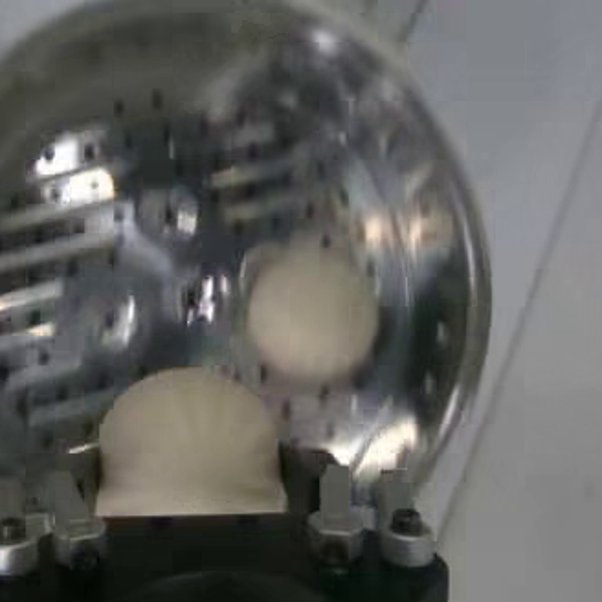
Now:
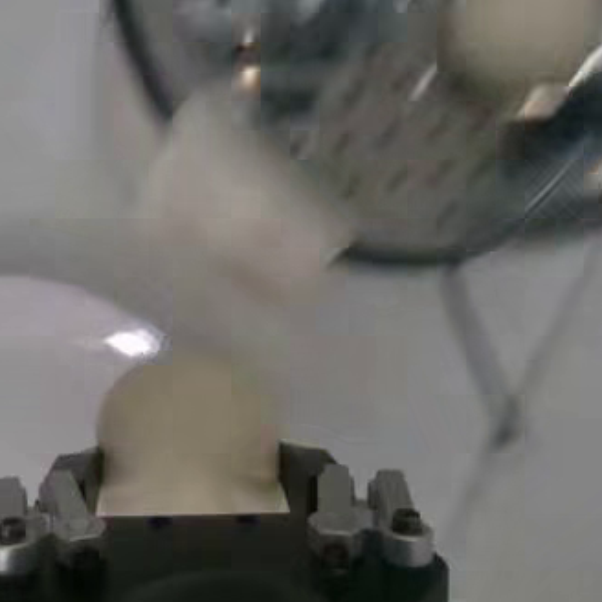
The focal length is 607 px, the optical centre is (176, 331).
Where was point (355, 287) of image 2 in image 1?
hidden
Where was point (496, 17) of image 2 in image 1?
[265, 344]
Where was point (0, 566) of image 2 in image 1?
on the gripper
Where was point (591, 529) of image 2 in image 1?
out of view
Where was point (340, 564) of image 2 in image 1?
on the gripper
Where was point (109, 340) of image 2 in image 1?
hidden
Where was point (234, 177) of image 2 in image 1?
hidden
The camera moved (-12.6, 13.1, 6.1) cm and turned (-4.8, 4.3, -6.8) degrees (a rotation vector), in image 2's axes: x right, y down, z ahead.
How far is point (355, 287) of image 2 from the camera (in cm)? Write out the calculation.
Same point in image 1: hidden, so can't triangulate
Depth ≈ 46.1 cm
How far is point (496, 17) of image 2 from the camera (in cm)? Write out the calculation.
Same point in image 1: (265, 344)
Lens distortion: small
With the camera's turn undone = (265, 344) rotated by (4.8, -4.3, 6.8) degrees = (220, 301)
Parallax in y = 301 - 17 = 284 px
Pixels from centre = 301 - 331 = -30 px
Depth = (focal length · move down - pixels from centre · move ahead) / parallax = (607 · 13.1 - (-30) · 6.1) / 284 = (7951.7 - (-183)) / 284 = 8134.7 / 284 = 28.6 cm
